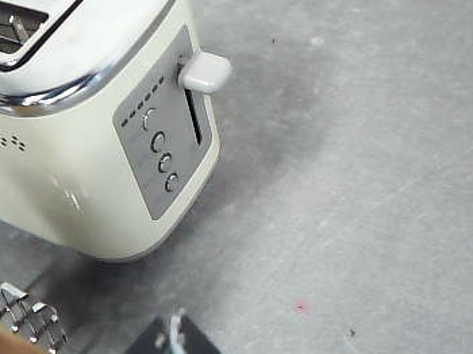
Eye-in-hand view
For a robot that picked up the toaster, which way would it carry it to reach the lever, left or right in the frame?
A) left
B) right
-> B
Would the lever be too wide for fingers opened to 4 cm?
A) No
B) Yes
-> A
